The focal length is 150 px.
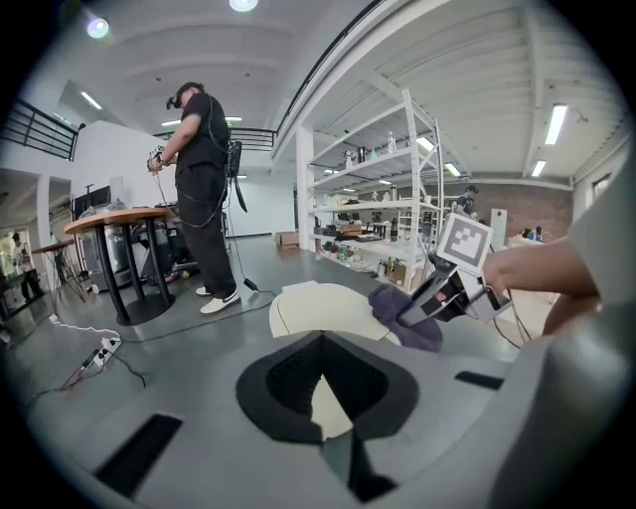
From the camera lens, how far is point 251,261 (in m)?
2.11

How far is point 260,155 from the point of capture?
410.2cm

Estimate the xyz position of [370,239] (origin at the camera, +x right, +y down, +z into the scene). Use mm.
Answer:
(612, -207, 1787)

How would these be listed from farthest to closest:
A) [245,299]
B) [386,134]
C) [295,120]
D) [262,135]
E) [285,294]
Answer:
[262,135] > [295,120] > [386,134] > [245,299] > [285,294]

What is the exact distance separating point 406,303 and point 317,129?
148.77 inches

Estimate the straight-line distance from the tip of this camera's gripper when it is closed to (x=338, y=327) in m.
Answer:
0.15

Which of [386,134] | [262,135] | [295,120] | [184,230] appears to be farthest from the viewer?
[262,135]

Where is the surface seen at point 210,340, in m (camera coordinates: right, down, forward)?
(-0.597, 0.459, 0.643)

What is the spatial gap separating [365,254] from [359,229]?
2.866 feet

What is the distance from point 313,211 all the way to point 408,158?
65.09 inches

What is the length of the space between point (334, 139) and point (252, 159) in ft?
8.67

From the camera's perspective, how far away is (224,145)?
74.1cm

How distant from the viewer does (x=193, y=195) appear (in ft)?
2.23

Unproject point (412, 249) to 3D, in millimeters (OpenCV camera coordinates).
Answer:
(728, -54, 1073)

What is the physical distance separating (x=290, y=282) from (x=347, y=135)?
5.726 ft

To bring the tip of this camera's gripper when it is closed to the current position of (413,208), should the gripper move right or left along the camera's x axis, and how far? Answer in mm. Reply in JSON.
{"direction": "right", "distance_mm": 698}

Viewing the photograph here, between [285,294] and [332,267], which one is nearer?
[285,294]

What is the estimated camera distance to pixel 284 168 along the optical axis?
4710 mm

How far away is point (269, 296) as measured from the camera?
114.0 cm

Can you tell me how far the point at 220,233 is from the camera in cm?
86.8

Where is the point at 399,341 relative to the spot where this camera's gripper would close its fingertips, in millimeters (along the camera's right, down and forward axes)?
(118, 82, 92)

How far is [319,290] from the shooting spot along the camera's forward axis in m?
0.38

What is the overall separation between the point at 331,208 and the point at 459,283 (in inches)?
77.32

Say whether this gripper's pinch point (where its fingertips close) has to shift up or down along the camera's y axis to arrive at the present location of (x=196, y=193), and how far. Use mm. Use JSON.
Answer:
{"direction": "up", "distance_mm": 416}

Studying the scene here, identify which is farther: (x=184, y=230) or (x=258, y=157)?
(x=258, y=157)

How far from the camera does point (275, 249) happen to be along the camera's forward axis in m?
2.99
